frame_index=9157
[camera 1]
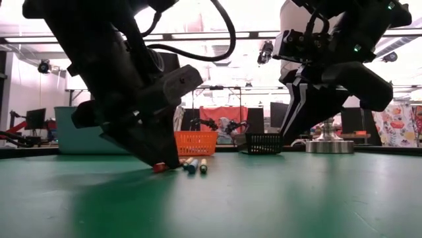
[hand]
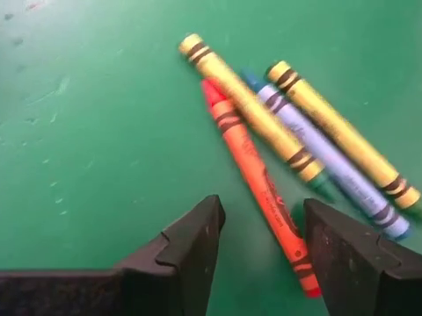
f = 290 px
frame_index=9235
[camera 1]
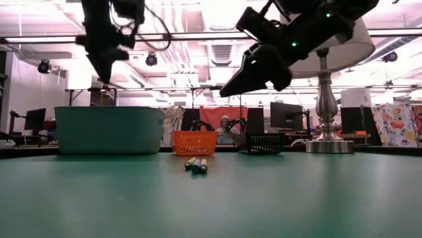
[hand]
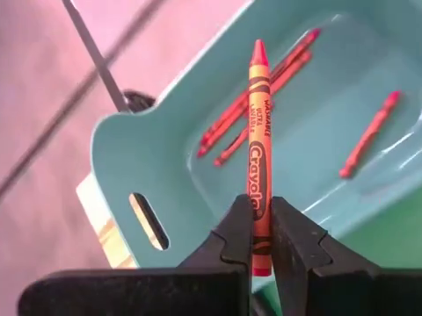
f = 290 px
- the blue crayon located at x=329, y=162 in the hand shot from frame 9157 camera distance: 10 centimeters.
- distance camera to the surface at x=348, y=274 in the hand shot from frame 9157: 7 centimeters.
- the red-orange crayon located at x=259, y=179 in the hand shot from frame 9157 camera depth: 10 centimeters.
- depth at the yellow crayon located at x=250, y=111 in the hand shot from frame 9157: 11 centimeters.
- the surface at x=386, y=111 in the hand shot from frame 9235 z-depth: 23 centimeters.
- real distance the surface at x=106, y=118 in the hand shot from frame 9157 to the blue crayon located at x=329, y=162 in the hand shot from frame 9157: 9 centimeters.
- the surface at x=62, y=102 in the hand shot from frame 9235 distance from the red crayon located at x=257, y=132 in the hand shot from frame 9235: 203 centimeters.
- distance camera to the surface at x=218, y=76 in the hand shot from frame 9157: 11 centimeters.
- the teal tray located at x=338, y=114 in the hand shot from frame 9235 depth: 26 centimeters.
